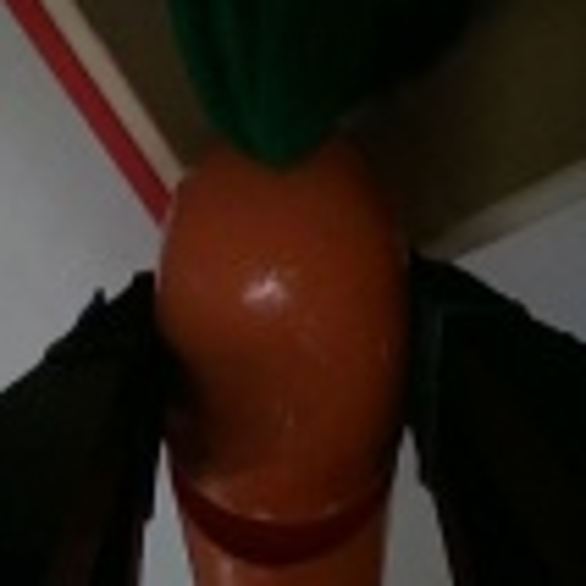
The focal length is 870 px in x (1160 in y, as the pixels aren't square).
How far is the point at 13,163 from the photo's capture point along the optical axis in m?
0.284

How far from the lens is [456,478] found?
123 mm

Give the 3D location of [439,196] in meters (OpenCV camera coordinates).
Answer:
(0.027, -0.014, 0.164)

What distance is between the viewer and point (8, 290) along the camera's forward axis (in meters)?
0.312

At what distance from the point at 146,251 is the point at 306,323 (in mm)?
180

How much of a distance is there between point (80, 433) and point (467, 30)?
122 millimetres

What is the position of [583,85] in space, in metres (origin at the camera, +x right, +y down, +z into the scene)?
(0.050, -0.027, 0.152)

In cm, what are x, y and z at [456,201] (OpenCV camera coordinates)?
(2.9, -1.3, 16.0)

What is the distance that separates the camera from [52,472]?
87 mm

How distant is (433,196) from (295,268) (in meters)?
0.058

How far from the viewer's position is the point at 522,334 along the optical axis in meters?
0.111

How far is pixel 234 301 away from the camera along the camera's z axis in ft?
0.378

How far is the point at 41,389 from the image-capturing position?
0.335 ft

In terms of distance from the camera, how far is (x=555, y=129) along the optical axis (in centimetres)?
15.2

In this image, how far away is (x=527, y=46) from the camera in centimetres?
16.9
